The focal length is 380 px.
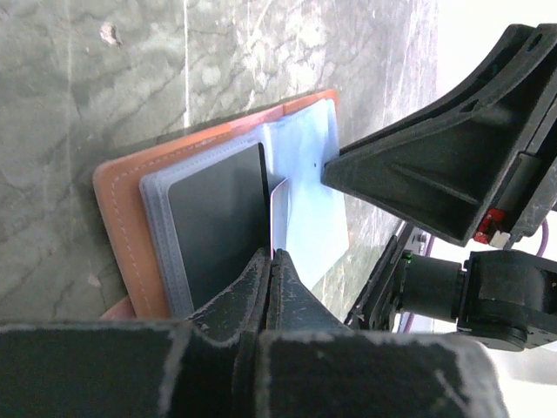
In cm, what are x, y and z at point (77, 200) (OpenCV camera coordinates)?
(-5.4, -0.2, 10.2)

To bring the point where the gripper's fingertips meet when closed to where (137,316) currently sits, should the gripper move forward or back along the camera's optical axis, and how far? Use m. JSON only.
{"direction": "back", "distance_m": 0.030}

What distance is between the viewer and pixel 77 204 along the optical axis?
0.335ft

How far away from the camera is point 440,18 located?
1.566 feet

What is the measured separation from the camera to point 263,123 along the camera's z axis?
0.536ft

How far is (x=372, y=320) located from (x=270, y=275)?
0.248 meters

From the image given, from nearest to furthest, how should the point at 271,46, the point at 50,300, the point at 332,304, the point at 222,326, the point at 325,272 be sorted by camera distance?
1. the point at 222,326
2. the point at 50,300
3. the point at 271,46
4. the point at 325,272
5. the point at 332,304

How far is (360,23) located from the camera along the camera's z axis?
0.252 metres

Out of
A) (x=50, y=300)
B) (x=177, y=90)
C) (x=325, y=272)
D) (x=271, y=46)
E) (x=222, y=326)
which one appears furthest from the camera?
(x=325, y=272)

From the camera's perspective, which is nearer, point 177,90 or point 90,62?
point 90,62

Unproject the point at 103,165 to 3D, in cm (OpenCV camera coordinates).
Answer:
(-4.8, -1.2, 10.4)

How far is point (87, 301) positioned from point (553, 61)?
18.7cm

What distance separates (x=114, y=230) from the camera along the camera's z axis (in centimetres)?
10.8

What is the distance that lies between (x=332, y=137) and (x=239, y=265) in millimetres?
101

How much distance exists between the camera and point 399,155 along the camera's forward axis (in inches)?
7.35

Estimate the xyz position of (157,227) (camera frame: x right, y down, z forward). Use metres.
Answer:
(-0.037, 0.006, 0.117)

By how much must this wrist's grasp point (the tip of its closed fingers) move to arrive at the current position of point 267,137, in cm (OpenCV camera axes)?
(-0.3, -4.9, 1.3)

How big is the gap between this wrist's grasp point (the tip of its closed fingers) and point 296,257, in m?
0.047

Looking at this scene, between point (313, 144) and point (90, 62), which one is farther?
point (313, 144)

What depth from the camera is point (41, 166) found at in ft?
0.306

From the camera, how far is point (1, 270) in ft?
0.290

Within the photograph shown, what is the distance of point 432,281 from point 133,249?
1.076 ft

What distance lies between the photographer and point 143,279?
4.61 inches

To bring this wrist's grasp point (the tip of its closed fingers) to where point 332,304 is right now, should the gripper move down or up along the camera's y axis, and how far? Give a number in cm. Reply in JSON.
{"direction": "down", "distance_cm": 5.1}

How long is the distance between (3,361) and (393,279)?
14.75 inches

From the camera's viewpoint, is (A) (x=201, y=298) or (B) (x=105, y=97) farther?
(A) (x=201, y=298)

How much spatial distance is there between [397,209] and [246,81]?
99 millimetres
